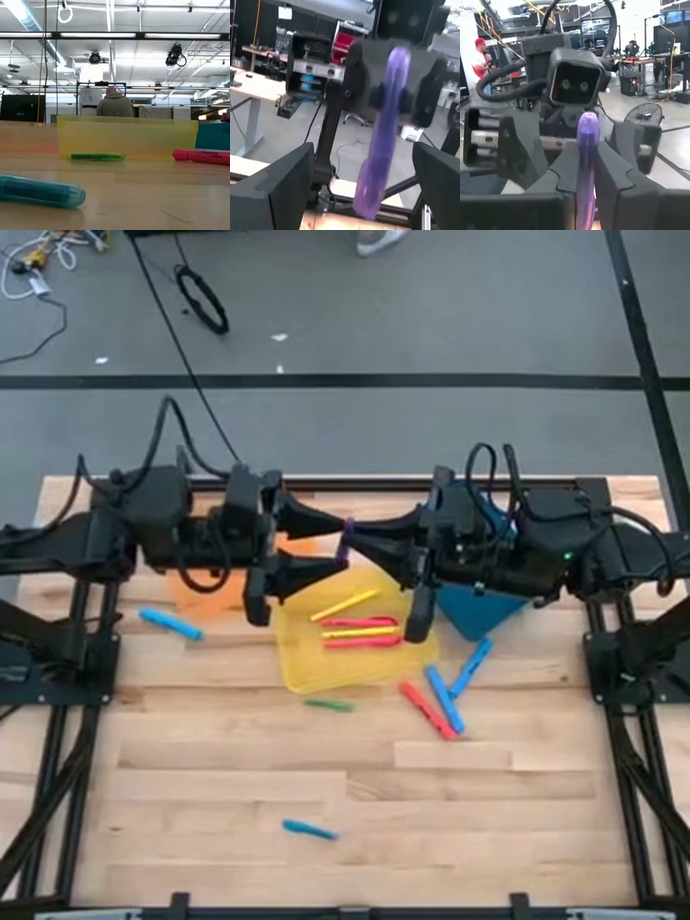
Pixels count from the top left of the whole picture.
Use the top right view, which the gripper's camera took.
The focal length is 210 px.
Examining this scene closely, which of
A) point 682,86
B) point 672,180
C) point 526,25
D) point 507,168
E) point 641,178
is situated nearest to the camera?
point 641,178

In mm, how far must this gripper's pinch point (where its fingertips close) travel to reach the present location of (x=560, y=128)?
87

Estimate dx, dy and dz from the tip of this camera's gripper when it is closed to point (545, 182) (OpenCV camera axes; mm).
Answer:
(-14, 2, -46)

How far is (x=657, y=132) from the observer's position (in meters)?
0.21

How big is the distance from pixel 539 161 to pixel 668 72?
19.037ft

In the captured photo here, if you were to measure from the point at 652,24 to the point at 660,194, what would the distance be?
20.395ft

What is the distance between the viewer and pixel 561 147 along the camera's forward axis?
0.628 ft

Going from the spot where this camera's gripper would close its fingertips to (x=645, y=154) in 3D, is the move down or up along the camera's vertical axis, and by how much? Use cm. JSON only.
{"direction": "down", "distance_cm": 2.2}

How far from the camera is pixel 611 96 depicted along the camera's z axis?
586.0 cm

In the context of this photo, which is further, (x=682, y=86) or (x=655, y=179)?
(x=682, y=86)

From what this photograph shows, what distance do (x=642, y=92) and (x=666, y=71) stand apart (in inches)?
30.54

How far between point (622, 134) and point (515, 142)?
90 mm

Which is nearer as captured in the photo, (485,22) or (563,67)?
(563,67)

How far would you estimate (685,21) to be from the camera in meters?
5.19

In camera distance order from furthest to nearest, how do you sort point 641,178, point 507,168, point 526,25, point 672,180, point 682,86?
1. point 682,86
2. point 526,25
3. point 672,180
4. point 507,168
5. point 641,178

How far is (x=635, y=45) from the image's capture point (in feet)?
17.88

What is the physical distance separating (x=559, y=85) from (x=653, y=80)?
20.665 feet

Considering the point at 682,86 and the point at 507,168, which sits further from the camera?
the point at 682,86

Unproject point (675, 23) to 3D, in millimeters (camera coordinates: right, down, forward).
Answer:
(2476, -2274, 5243)

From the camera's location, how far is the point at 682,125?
3.48 meters

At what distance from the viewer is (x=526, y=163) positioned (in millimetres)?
140

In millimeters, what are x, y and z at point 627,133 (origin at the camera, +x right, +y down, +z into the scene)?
(45, 17, 183)

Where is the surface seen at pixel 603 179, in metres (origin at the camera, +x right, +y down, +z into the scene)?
(0.010, 0.024, 0.077)

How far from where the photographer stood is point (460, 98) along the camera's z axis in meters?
4.62

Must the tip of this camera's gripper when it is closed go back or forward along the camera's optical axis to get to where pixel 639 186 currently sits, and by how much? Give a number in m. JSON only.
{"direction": "back", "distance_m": 0.046}

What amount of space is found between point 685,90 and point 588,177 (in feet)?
18.02

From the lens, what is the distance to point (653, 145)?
21.5 cm
